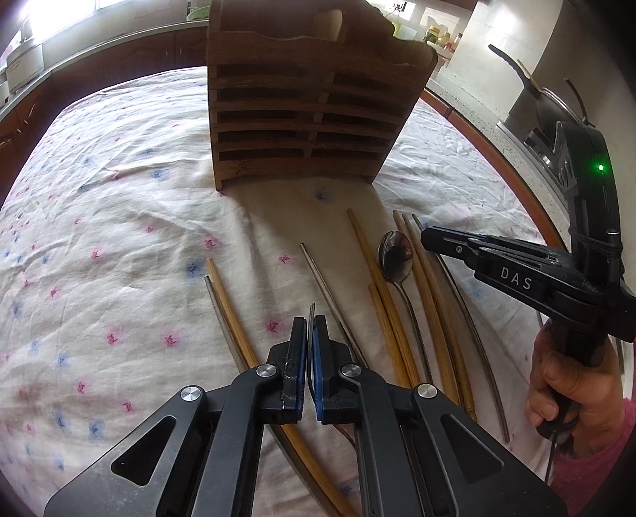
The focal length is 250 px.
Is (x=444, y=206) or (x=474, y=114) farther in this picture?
(x=474, y=114)

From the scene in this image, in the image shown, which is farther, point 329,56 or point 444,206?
point 444,206

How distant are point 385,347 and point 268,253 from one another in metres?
0.093

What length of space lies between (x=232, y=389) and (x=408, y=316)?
125mm

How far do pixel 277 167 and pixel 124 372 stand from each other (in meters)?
0.172

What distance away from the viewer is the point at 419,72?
4.68 inches

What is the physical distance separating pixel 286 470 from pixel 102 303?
142 mm

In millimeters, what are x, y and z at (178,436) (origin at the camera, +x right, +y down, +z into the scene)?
(-33, 46, 45)

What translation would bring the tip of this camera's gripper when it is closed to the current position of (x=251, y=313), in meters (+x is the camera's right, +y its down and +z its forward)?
(-0.030, -0.006, 0.001)

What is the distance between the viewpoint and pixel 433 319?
15.3 centimetres

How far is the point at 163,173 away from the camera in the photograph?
0.169m

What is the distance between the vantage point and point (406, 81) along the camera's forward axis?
0.126 meters

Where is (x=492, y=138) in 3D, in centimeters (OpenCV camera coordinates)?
(41.0, -26.9, 37.3)

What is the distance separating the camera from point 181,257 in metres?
0.138

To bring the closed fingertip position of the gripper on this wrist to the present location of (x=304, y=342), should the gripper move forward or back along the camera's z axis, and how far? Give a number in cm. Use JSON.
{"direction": "back", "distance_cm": 3.0}

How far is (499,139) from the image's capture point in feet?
1.170

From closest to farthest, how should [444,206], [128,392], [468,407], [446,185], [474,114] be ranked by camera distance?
1. [128,392]
2. [468,407]
3. [444,206]
4. [446,185]
5. [474,114]

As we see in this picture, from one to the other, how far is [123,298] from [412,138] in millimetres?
369

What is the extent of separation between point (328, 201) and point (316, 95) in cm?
8.3

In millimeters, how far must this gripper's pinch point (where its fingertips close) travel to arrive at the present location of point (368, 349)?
41

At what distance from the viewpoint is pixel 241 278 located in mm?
141

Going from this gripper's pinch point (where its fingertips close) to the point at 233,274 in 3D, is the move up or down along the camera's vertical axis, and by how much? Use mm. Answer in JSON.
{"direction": "up", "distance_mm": 27}

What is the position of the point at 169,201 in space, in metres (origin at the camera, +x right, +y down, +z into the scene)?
(-0.100, -0.044, 0.157)

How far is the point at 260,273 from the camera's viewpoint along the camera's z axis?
14.5cm

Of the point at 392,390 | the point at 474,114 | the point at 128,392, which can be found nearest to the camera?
the point at 392,390

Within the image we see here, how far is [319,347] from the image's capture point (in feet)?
0.306

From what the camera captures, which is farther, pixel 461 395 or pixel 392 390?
pixel 461 395
